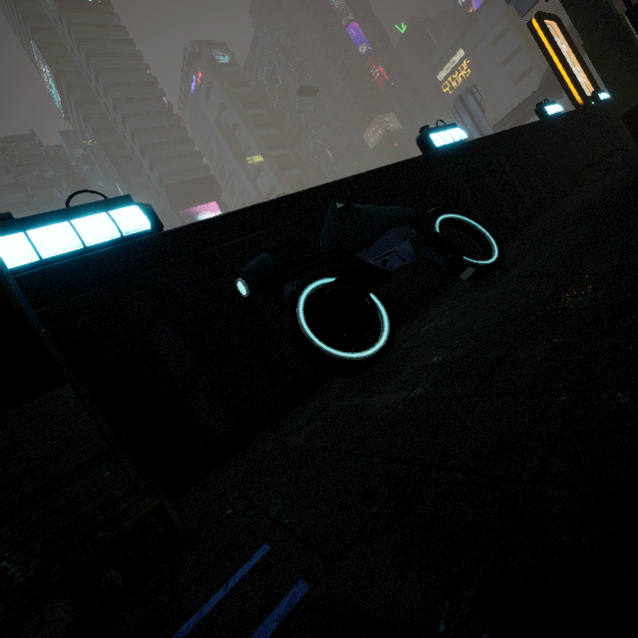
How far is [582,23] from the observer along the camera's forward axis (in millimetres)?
9422

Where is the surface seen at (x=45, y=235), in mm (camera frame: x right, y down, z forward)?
(-2089, -636, 2436)

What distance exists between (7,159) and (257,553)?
6903 cm

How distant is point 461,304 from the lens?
3.11 m

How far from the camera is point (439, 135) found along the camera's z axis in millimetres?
5602

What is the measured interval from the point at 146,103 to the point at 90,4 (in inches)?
791

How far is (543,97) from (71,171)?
2674 inches

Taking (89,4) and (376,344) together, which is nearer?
(376,344)

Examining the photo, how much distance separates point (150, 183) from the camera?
59375 mm

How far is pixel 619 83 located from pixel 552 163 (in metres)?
5.16

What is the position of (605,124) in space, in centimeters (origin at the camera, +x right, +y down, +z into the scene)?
(950, -646, 1058)

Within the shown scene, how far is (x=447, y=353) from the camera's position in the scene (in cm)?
203

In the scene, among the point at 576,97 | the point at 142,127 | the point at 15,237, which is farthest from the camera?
the point at 142,127

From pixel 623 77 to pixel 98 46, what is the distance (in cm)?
7790

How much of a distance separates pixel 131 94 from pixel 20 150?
19983 millimetres

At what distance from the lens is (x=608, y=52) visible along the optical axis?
30.4 ft

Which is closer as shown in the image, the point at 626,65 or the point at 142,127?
the point at 626,65

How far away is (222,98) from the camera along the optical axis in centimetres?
7988

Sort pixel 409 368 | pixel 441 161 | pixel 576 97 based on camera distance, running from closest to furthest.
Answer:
pixel 409 368 < pixel 441 161 < pixel 576 97

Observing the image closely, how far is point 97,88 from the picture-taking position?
188 ft

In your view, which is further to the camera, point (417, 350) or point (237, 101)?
point (237, 101)

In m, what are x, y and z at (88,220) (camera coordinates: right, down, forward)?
(-1.90, -0.81, 2.62)

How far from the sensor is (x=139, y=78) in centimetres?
5784
